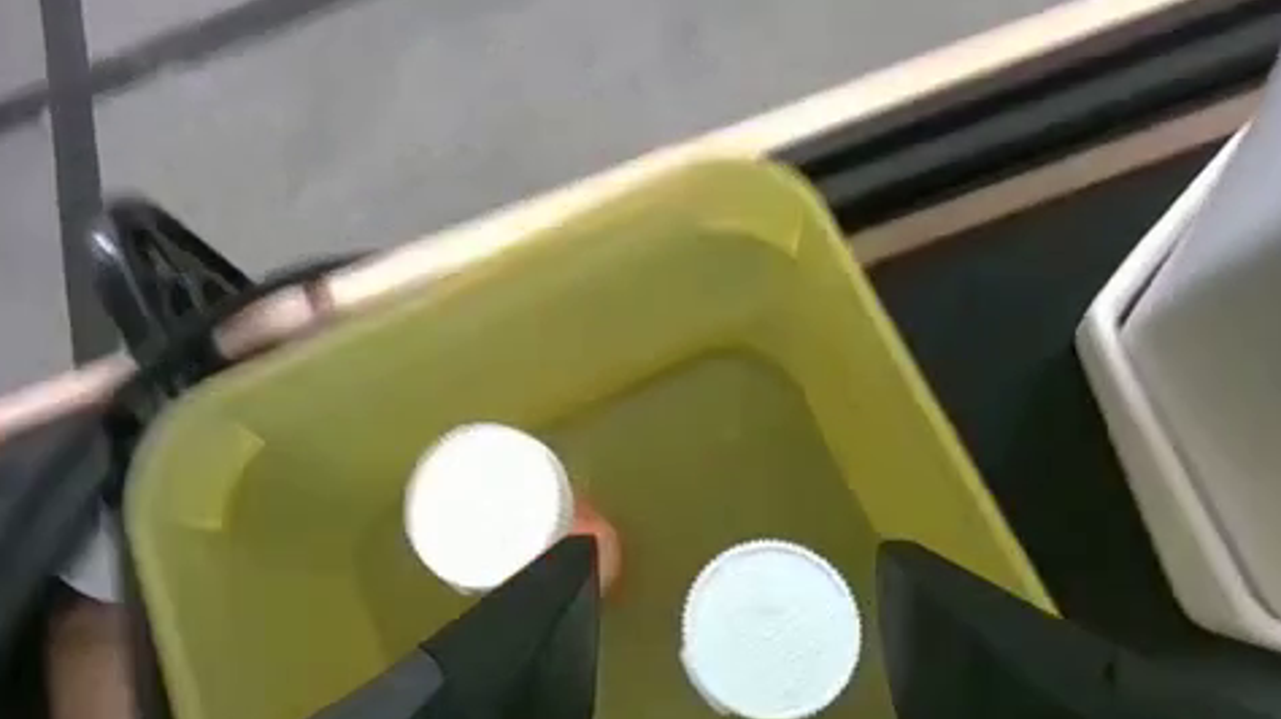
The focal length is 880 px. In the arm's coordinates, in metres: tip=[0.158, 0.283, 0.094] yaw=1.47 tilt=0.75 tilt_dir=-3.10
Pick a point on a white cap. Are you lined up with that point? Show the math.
White cap: pixel (771, 612)
Spot straight below the gripper: (753, 616)
Gap right in the image ~ 0.003 m
Gap up in the image ~ 0.000 m
Image right, in the arm's axes = (cos(yaw), sin(yaw)) = (cos(1.47), sin(1.47)) = (0.101, 0.995)
Image up, in the arm's axes = (-sin(yaw), cos(yaw)) = (-0.995, 0.101)
Move = gap right * image right + gap up * image up = 0.003 * (0.101, 0.995) + 0.000 * (-0.995, 0.101) = (0.000, 0.003) m
Goal = tip + move = (0.158, 0.283) + (0.000, 0.003) = (0.158, 0.286) m
Length of the move = sqrt(0.000**2 + 0.003**2) = 0.003 m
Lined up (within 0.02 m)? 0.003 < 0.02, so yes
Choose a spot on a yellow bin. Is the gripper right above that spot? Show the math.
Yellow bin: pixel (674, 336)
Spot straight below the gripper: (753, 616)
Gap right in the image ~ -0.018 m
Gap up in the image ~ 0.075 m
Image right, in the arm's axes = (cos(yaw), sin(yaw)) = (cos(1.47), sin(1.47)) = (0.101, 0.995)
Image up, in the arm's axes = (-sin(yaw), cos(yaw)) = (-0.995, 0.101)
Move = gap right * image right + gap up * image up = -0.018 * (0.101, 0.995) + 0.075 * (-0.995, 0.101) = (-0.076, -0.010) m
Goal = tip + move = (0.158, 0.283) + (-0.076, -0.010) = (0.082, 0.273) m
Length of the move = sqrt((-0.076)**2 + (-0.010)**2) = 0.077 m
Lined up (within 0.02 m)? 0.077 >= 0.02, so no
